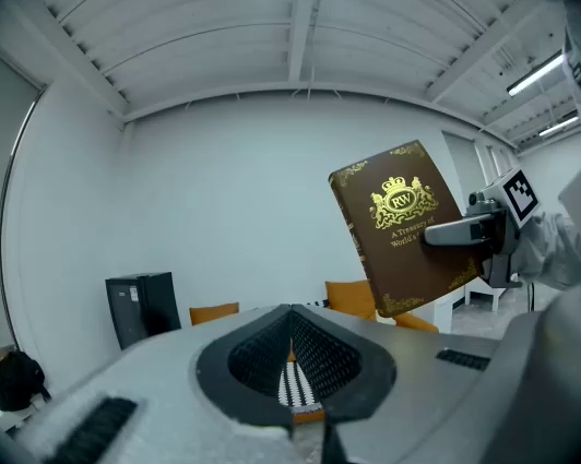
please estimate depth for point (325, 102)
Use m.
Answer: Roughly 1.44 m.
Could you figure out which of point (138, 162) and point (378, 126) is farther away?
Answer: Point (378, 126), by depth.
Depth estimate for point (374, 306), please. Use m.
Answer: About 1.16 m from the camera.
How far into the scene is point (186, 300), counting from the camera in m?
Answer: 1.22 m, roughly.
